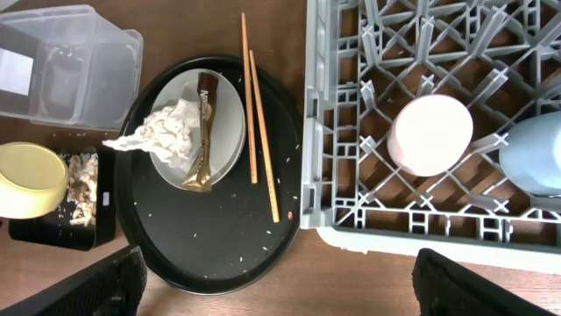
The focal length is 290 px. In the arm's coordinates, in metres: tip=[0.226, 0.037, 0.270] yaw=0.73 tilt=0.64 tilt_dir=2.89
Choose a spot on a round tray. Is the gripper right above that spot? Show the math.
Round tray: at (211, 240)
Where the gripper would land: (364, 206)
Error right in the image ≈ -0.227 m
Error up in the image ≈ -0.061 m
Image right, in the arm's axes = (cos(yaw), sin(yaw)) = (cos(0.73), sin(0.73)) = (0.745, 0.667)
Image up, in the arm's axes = (-sin(yaw), cos(yaw)) = (-0.667, 0.745)
Move = error right × image right + error up × image up = -0.227 × (0.745, 0.667) + (-0.061) × (-0.667, 0.745) = (-0.128, -0.197) m
New position = tip + move = (0.226, 0.037) + (-0.128, -0.197) = (0.098, -0.160) m
Length of the move = √((-0.128)² + (-0.197)²) = 0.235 m
Lined up (within 0.02 m)? 0.235 ≥ 0.02, so no
